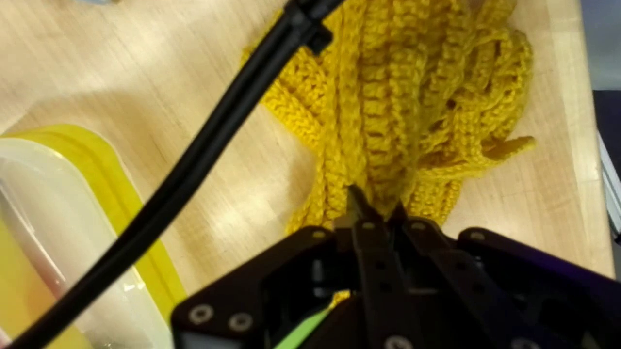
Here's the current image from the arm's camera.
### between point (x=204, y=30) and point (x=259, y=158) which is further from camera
point (x=259, y=158)

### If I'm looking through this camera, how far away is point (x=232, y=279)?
about 9.7 cm

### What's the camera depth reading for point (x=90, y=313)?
about 31.0 cm

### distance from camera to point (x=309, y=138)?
about 22.8 cm

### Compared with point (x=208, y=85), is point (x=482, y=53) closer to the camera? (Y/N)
Y

